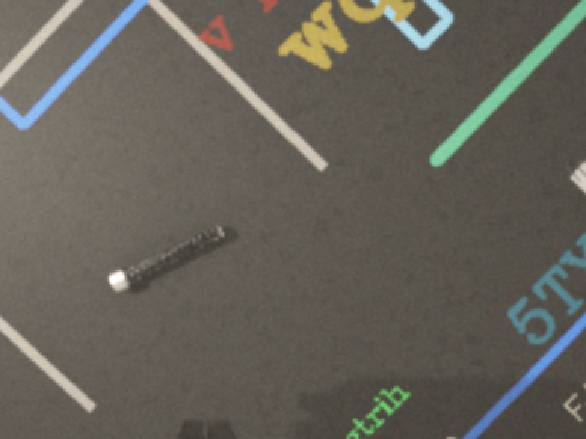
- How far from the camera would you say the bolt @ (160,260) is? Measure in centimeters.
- ~16.3 cm
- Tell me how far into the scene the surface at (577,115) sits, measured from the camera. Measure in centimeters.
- ~19.7 cm
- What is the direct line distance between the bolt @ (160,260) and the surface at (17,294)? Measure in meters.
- ~0.059 m
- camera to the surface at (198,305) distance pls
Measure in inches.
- ~6.8 in
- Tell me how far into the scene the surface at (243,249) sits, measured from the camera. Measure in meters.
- ~0.176 m
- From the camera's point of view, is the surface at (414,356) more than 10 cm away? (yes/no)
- yes
